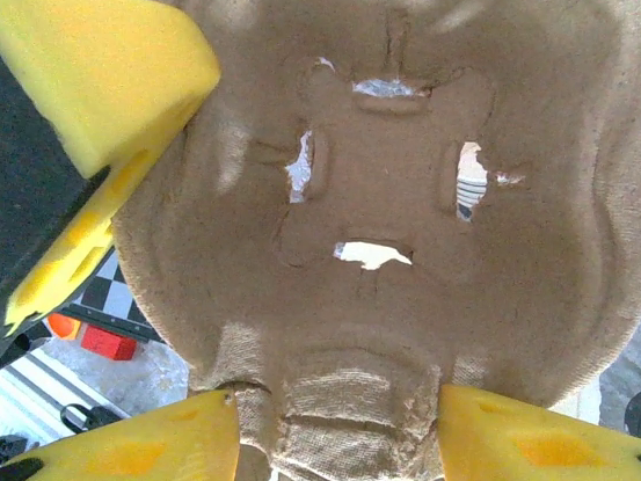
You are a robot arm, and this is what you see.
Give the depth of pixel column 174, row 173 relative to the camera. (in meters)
0.095 m.

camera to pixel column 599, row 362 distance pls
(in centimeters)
8.0 cm.

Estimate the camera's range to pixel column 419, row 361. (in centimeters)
9.0 cm.

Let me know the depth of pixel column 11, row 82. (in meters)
0.064 m.

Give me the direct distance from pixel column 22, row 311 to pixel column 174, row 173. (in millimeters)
37 mm.

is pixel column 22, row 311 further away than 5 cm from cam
Yes.

